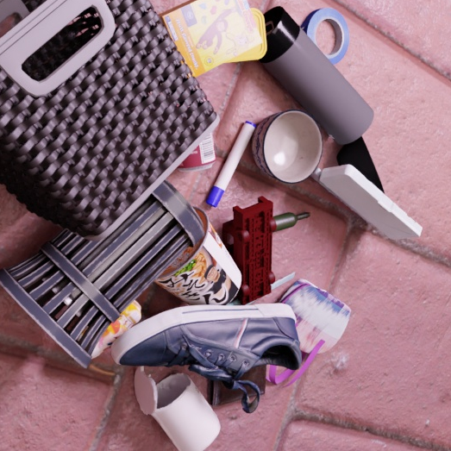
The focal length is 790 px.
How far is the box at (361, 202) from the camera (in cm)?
129.5
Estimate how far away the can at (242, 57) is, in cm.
113.5
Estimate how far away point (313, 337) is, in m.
1.26
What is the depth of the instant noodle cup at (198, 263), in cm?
114.2
